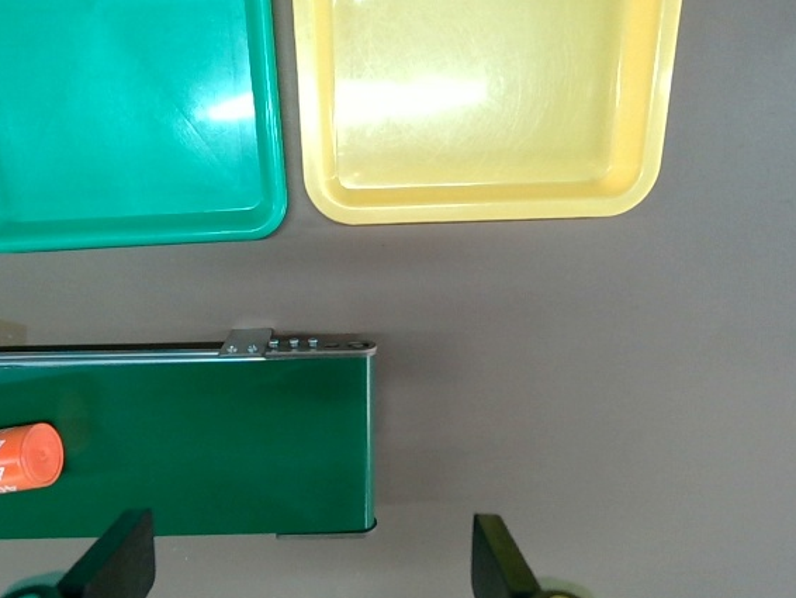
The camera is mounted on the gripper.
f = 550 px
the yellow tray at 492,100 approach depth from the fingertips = 10.8 in
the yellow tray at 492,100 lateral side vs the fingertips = right
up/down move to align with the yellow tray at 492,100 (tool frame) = 8.0 in up
